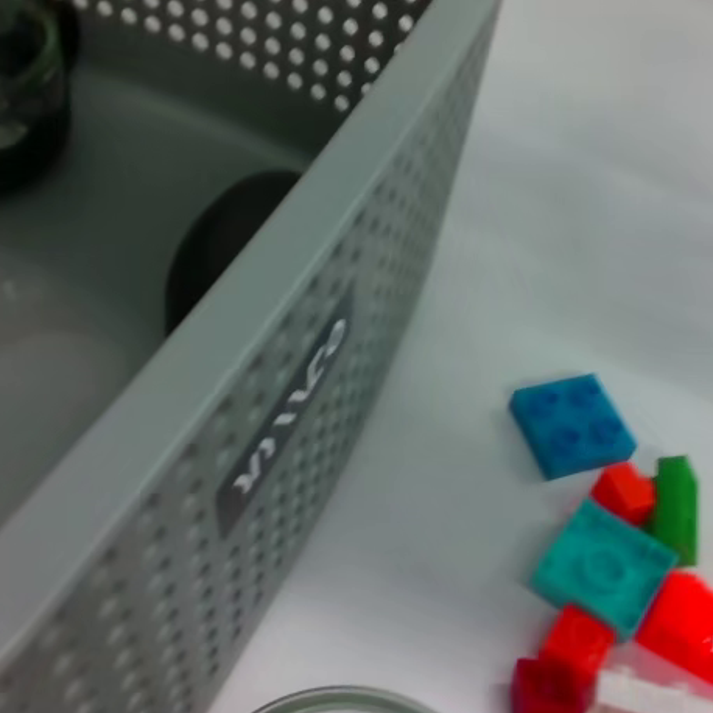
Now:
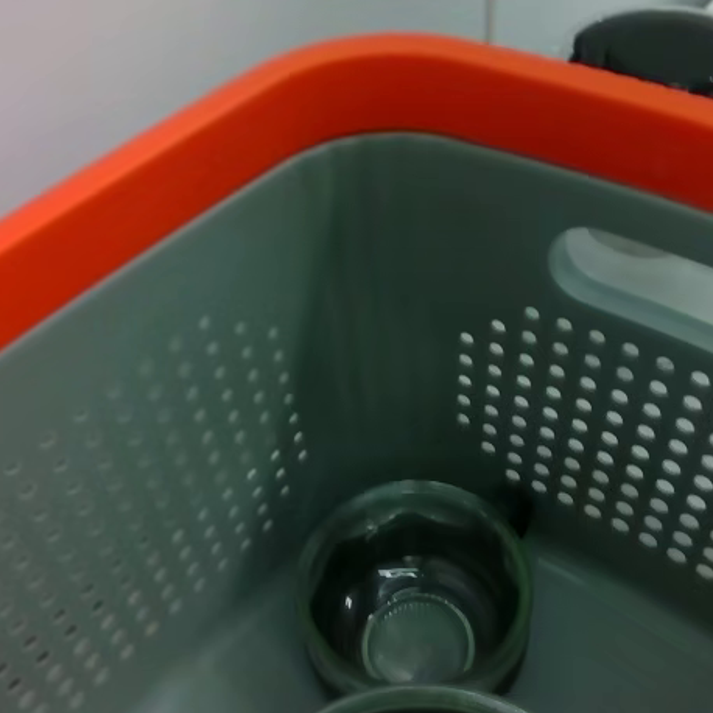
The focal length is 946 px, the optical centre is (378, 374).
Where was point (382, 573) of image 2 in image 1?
out of view
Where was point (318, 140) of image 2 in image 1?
out of view
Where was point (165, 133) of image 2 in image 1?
out of view
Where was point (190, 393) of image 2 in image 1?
out of view
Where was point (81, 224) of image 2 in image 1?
out of view
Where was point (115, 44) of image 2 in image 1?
out of view
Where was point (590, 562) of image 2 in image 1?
[140, 80]
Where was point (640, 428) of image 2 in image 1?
out of view
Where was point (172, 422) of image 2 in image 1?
out of view
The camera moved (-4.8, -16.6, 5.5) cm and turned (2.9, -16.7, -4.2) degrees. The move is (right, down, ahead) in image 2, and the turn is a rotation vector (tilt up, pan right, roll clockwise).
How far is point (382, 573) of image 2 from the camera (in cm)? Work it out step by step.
Same point in image 1: out of view, so can't triangulate
Depth by eye ≈ 33.4 cm
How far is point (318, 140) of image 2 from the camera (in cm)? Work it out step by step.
Same point in image 1: out of view, so can't triangulate
Depth by eye ≈ 24.6 cm
